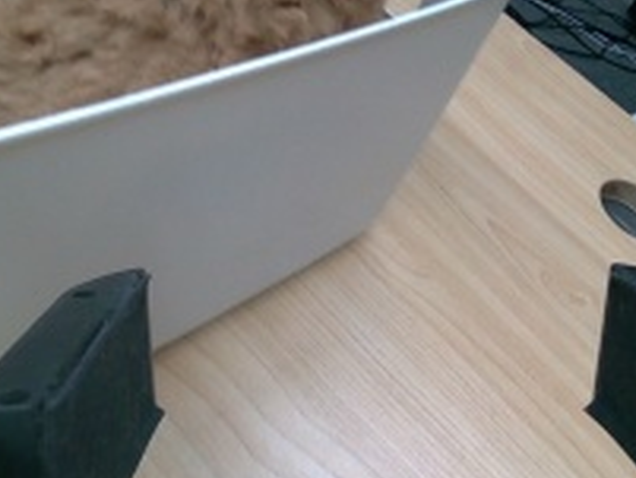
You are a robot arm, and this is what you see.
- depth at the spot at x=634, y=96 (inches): 71
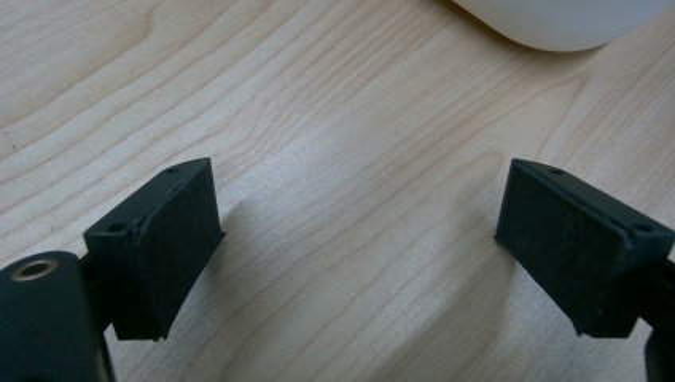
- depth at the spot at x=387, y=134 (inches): 5
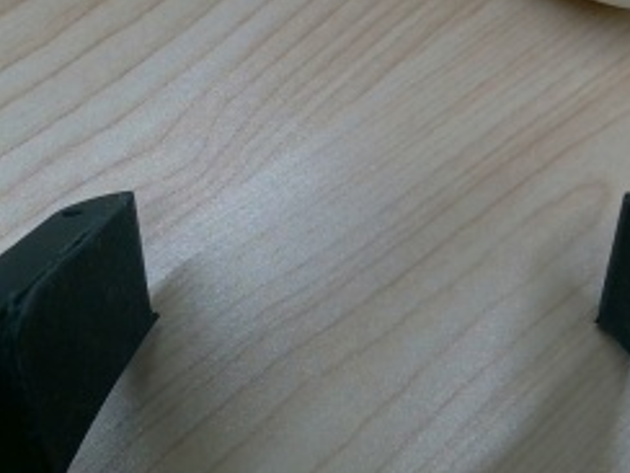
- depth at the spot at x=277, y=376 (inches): 4
